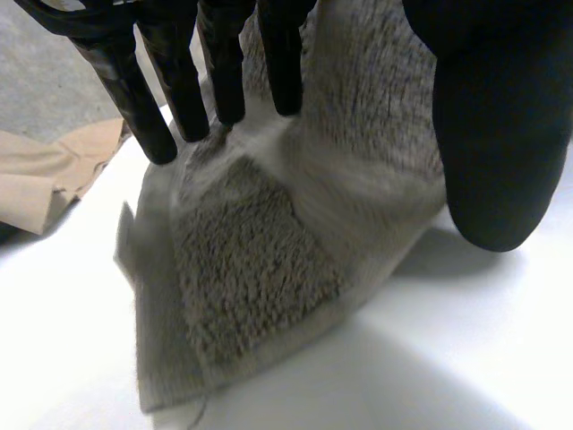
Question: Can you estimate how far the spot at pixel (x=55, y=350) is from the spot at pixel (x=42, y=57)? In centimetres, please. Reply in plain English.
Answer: The estimated distance from the spot at pixel (x=55, y=350) to the spot at pixel (x=42, y=57) is 53.9 cm.

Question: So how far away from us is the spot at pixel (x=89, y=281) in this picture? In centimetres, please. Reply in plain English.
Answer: The z-distance from the camera to the spot at pixel (x=89, y=281) is 17.4 cm.

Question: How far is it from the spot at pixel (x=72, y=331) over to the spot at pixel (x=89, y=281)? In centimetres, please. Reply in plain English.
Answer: The segment joining the spot at pixel (x=72, y=331) and the spot at pixel (x=89, y=281) has a length of 3.4 cm.

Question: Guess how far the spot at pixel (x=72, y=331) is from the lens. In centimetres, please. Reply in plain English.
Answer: The distance from the camera to the spot at pixel (x=72, y=331) is 14.6 cm.

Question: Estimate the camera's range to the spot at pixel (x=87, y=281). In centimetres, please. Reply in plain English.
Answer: The spot at pixel (x=87, y=281) appears at a camera distance of 17.5 cm.

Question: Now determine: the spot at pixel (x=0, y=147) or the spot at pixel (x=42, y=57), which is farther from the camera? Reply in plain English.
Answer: Between the spot at pixel (x=0, y=147) and the spot at pixel (x=42, y=57), the object deeper in the scene is the spot at pixel (x=42, y=57).

